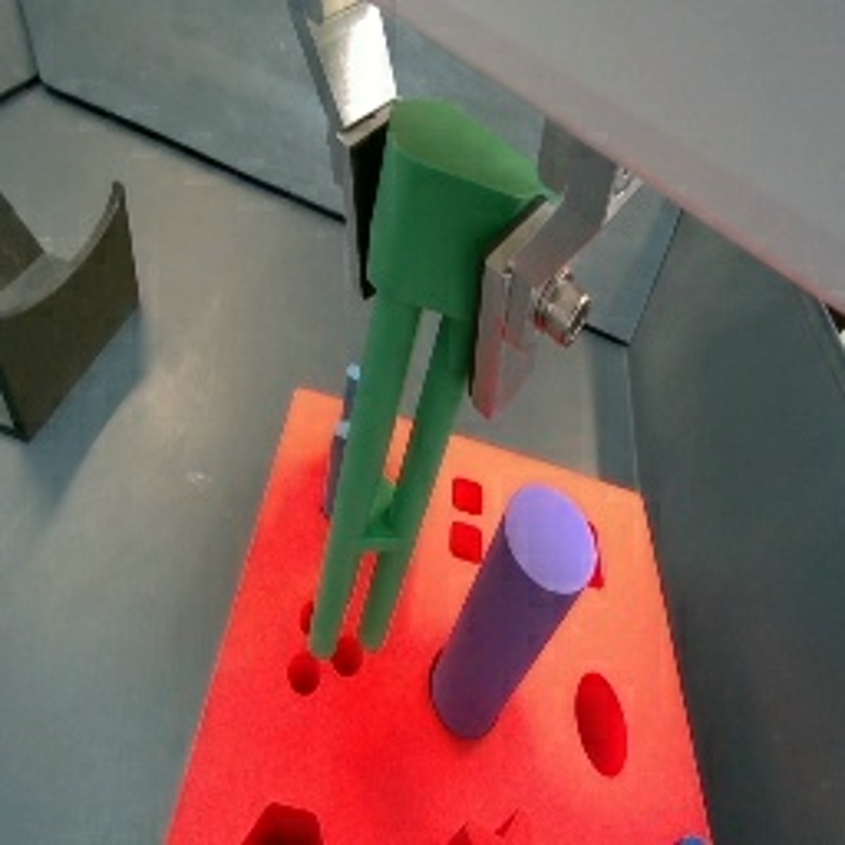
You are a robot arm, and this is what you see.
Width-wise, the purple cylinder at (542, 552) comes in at 31 millimeters.
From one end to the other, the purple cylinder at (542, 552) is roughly 98 millimeters.
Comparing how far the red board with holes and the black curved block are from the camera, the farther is the black curved block.
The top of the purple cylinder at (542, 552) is 149 millimeters above the work surface.
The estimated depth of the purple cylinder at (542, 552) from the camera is 167 millimeters.
